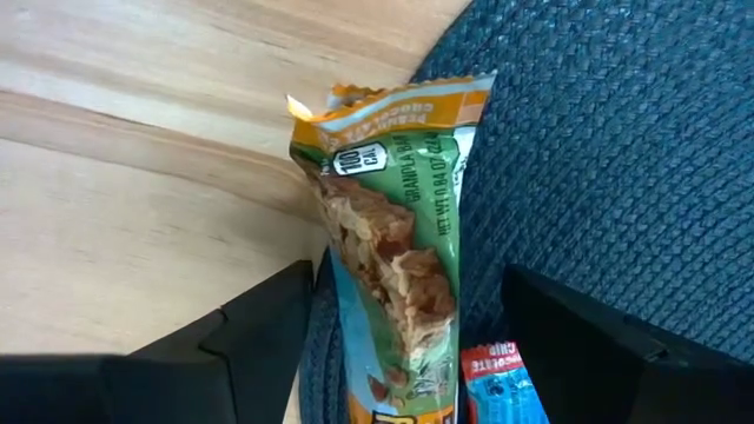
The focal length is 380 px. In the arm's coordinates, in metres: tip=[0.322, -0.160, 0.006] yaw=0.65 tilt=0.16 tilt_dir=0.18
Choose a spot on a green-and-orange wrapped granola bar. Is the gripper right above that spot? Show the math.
Green-and-orange wrapped granola bar: pixel (396, 224)
Spot straight below the gripper: (415, 281)
Gap right in the image ≈ -0.009 m
Gap up in the image ≈ 0.027 m
Image right, in the arm's axes = (cos(yaw), sin(yaw)) = (cos(0.65), sin(0.65)) = (0.796, 0.605)
Image up, in the arm's axes = (-sin(yaw), cos(yaw)) = (-0.605, 0.796)
Move = gap right × image right + gap up × image up = -0.009 × (0.796, 0.605) + 0.027 × (-0.605, 0.796) = (-0.023, 0.016) m
Goal = tip + move = (0.322, -0.160) + (-0.023, 0.016) = (0.299, -0.144) m
Length of the move = √((-0.023)² + 0.016²) = 0.028 m
Lined up (within 0.02 m)? 0.028 ≥ 0.02, so no
